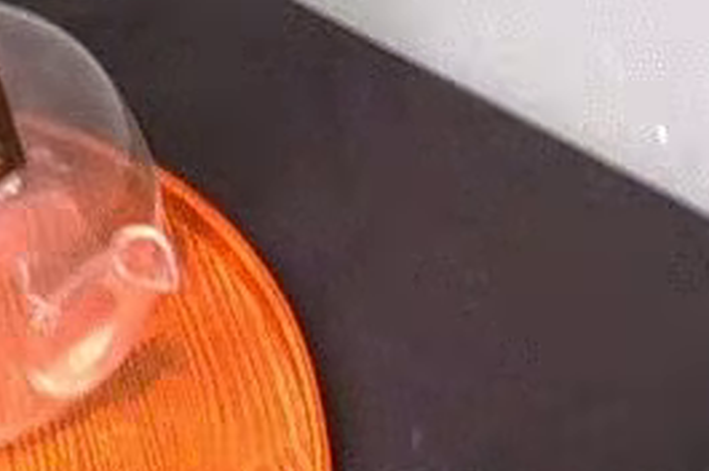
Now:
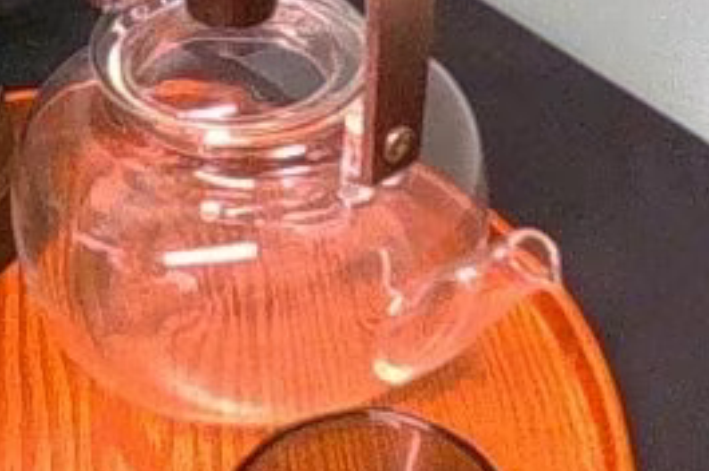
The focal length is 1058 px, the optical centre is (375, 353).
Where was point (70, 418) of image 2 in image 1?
out of view
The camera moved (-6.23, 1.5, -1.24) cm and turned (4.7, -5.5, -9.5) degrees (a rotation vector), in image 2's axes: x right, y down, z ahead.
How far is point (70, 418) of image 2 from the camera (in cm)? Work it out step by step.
Match in image 1: out of view, so can't triangulate
Depth ≈ 31.8 cm
